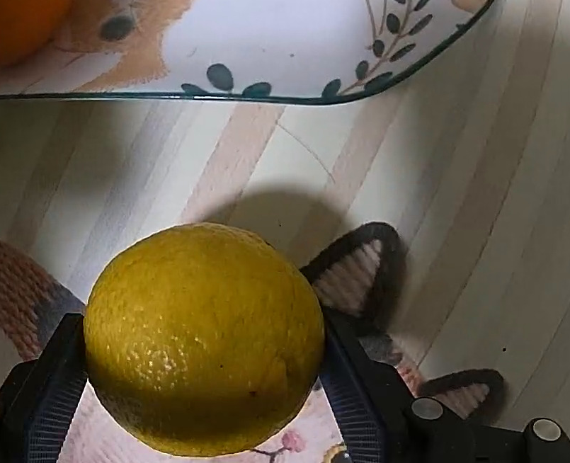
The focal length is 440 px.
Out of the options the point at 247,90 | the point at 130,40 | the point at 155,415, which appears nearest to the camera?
the point at 155,415

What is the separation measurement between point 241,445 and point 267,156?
0.09 m

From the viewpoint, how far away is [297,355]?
93mm

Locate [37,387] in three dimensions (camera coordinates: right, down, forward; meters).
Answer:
(-0.046, 0.031, 0.071)

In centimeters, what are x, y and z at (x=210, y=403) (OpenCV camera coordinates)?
(-1.4, 3.5, 8.5)

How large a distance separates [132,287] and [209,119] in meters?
0.07

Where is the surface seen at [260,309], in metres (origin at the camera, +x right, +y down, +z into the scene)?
(-0.005, 0.016, 0.090)

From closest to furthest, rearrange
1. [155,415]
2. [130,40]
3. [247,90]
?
[155,415] → [247,90] → [130,40]

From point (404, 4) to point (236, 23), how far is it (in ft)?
0.19

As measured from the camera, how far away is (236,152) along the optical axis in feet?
0.47

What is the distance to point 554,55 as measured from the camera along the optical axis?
134 mm

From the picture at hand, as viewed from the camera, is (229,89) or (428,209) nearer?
(229,89)

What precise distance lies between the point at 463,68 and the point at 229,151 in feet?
0.29

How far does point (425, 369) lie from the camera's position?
141 mm

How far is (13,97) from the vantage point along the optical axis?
12.2 centimetres

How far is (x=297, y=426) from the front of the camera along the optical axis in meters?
0.14

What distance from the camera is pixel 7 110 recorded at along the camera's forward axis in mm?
152

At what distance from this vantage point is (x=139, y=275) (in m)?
0.09

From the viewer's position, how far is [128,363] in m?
0.09

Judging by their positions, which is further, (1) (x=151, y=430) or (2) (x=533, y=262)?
(2) (x=533, y=262)

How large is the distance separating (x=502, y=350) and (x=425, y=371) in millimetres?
29

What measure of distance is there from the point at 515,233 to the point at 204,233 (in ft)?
0.35
